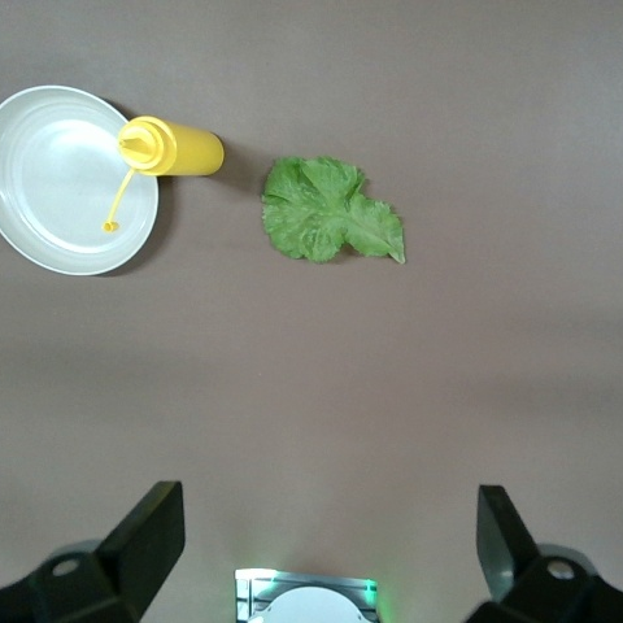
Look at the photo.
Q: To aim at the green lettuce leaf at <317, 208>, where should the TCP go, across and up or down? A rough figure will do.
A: 4cm to the left, 13cm up
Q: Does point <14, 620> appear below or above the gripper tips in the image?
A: below
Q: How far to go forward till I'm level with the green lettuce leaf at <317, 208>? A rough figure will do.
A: 40cm
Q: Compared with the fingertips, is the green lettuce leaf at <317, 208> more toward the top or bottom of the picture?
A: top
